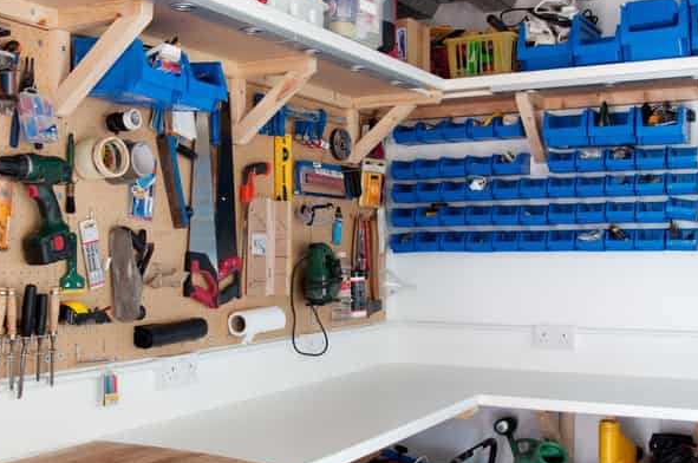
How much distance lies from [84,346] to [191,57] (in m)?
0.89

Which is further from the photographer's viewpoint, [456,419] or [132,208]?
[456,419]

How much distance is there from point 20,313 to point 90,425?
14.5 inches

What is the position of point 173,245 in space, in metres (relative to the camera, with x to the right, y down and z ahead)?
(-0.50, 0.04, 2.56)

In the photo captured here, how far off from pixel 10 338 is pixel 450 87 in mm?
1918

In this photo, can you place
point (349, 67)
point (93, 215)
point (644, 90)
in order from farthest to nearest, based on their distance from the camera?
1. point (644, 90)
2. point (349, 67)
3. point (93, 215)

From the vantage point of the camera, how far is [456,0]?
3.83 meters

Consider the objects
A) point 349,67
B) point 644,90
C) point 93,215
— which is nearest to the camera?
point 93,215

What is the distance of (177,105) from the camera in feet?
7.67

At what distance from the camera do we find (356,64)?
9.12ft

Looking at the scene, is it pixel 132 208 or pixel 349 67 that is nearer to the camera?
pixel 132 208

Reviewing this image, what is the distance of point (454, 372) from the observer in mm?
3577

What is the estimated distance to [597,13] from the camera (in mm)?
3699

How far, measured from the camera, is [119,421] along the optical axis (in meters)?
2.33

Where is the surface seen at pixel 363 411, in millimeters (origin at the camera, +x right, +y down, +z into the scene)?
(41, 530, 2687)

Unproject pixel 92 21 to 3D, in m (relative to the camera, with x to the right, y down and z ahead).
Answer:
(-0.59, -0.48, 2.08)

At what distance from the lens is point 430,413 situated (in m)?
2.67

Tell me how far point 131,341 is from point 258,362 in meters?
0.62

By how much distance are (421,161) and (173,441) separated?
185 centimetres

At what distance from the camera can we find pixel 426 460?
135 inches

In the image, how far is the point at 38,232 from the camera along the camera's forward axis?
2.09 metres

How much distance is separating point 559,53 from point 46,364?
2.07m

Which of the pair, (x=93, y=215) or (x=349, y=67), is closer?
(x=93, y=215)
